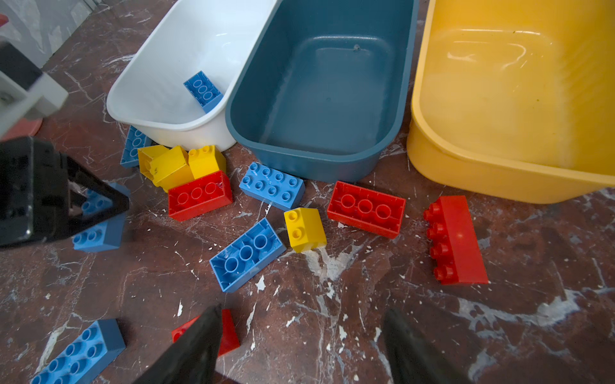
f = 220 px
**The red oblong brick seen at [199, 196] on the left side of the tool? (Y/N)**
Y

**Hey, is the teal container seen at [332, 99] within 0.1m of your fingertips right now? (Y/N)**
N

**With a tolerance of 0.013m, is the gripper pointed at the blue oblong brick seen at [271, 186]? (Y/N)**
N

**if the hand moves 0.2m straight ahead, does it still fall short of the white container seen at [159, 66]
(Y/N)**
Y

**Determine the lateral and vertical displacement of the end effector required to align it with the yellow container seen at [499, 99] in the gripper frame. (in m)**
Right 0.220m, then up 0.068m

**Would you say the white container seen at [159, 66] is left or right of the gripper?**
Left

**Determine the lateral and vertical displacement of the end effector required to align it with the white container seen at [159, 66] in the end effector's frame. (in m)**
Left 0.198m, then up 0.101m

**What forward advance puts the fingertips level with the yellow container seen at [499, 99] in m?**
Approx. 0.197m

